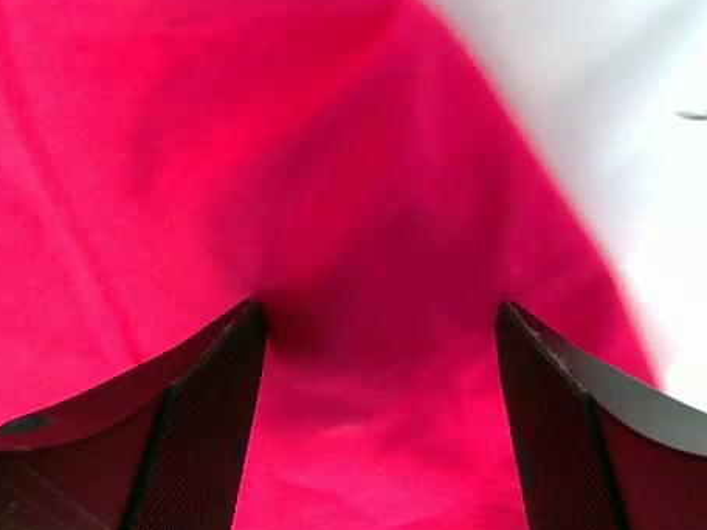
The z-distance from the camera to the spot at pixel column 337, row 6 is 4.8 inches.
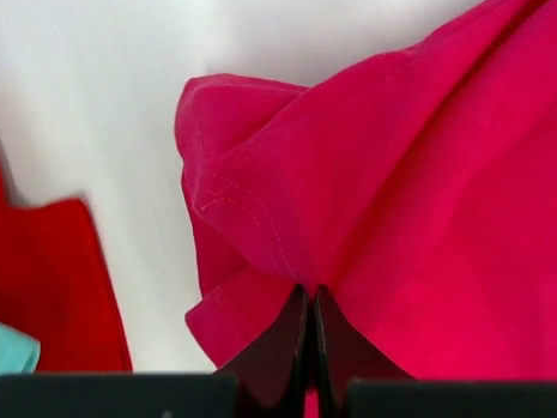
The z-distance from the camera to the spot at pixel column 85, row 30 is 9.1 inches.
